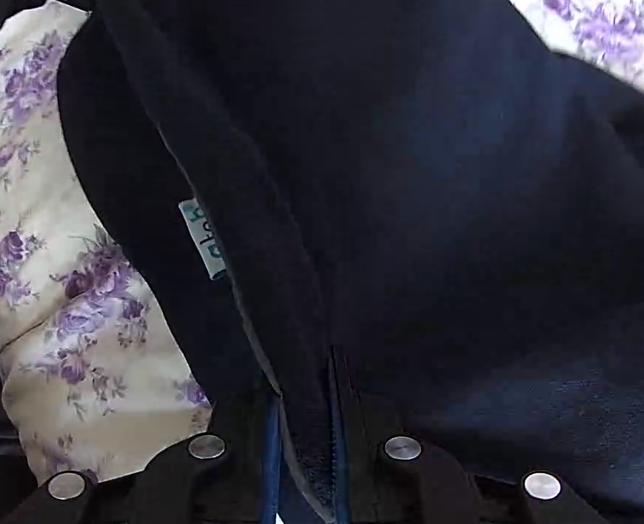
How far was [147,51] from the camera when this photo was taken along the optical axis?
13.6 cm

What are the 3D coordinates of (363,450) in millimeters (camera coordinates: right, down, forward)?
(8, 36, 82)

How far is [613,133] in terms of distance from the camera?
14.7 cm

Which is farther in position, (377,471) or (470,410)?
(470,410)

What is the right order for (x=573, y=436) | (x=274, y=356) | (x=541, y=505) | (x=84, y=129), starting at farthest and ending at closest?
(x=84, y=129) > (x=573, y=436) > (x=274, y=356) > (x=541, y=505)

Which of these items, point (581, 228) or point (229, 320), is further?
point (229, 320)

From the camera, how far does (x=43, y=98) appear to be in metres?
0.226

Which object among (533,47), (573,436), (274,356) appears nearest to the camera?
(274,356)

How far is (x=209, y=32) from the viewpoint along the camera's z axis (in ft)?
0.522

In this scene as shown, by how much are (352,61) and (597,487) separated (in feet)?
0.592

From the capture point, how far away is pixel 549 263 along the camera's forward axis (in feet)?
0.487

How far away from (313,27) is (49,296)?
7.01 inches

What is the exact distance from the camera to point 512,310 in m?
0.147

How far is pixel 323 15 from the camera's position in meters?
0.158

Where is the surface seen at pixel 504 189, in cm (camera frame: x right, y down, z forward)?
(6.6, -2.5, 15.3)

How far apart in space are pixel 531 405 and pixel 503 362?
19 millimetres

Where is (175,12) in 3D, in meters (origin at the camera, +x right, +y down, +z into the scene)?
(-0.059, -0.101, 0.159)

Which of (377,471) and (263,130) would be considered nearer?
(377,471)

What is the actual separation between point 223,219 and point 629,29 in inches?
8.66

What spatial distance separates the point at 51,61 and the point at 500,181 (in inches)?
10.56

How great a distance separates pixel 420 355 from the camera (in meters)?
0.148

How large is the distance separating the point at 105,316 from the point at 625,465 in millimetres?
227

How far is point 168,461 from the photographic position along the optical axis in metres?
0.072
